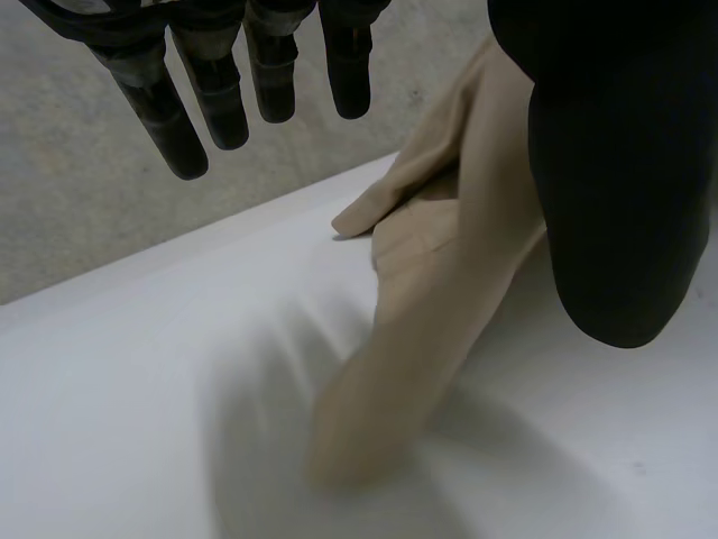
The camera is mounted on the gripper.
Pixel [62, 171] closer than 70 cm to the lens? Answer yes or no. yes
How far away from the viewer does pixel [129, 201] sit (centimetres)? roughly 59.1 cm
Report the depth value at pixel [114, 151]. I need it in centimetres. roughly 55.8 cm
